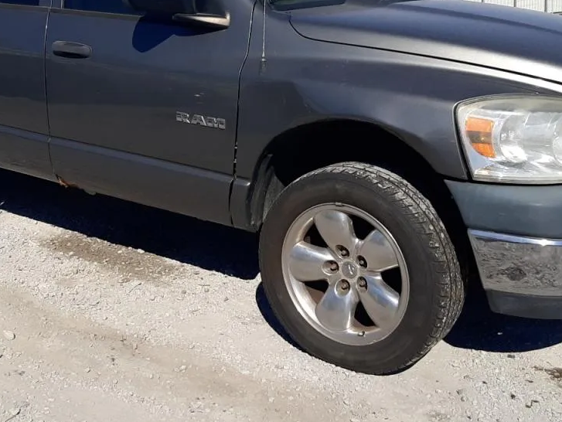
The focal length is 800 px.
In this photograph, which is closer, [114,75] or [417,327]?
[417,327]

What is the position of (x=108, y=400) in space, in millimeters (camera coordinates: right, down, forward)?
(-682, 747, 3213)

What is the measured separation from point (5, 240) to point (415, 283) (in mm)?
2937

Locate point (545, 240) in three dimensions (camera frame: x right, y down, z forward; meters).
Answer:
(0.93, 0.10, 2.88)

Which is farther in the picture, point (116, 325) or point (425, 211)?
point (116, 325)

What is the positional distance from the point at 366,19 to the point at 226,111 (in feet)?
2.33

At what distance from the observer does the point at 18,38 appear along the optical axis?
4195 millimetres

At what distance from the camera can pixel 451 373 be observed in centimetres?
346

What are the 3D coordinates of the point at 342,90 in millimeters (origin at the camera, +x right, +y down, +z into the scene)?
(239, -474, 3137)

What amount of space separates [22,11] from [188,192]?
1467 mm

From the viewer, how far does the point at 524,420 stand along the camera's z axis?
312 centimetres

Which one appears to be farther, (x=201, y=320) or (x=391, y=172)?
(x=201, y=320)

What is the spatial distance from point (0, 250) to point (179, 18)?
2099 millimetres

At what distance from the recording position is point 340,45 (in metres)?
3.20

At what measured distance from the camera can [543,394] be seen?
329 cm

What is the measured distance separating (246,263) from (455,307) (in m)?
1.76

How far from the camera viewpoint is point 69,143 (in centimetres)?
410

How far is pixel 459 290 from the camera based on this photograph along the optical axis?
310cm

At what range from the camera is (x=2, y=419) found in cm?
307

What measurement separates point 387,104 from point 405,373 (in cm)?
116

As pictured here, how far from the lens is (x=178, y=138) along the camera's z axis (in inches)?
144
